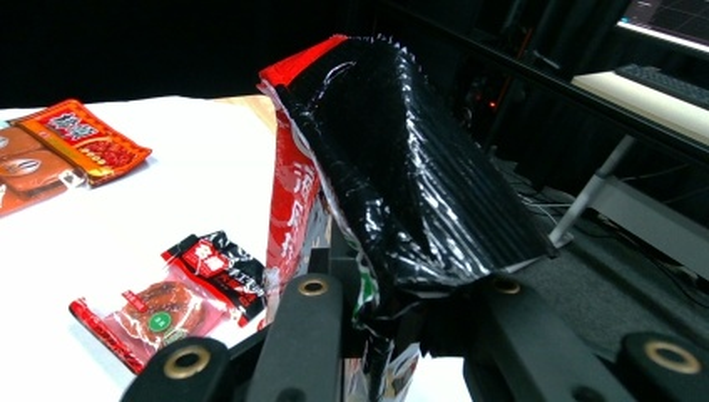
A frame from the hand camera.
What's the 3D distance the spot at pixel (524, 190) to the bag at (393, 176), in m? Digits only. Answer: 2.06
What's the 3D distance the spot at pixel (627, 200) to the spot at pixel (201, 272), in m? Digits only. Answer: 1.52
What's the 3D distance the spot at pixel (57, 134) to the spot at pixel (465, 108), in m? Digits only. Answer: 1.69
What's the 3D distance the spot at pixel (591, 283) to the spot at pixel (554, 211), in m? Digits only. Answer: 0.43
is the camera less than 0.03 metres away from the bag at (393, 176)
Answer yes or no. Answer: no
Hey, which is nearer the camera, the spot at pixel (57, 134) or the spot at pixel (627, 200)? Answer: spot at pixel (57, 134)
